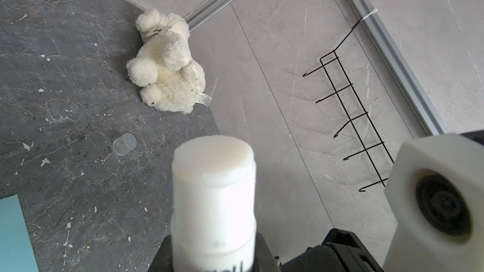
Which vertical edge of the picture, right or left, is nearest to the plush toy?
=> Left
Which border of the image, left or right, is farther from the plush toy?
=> Right
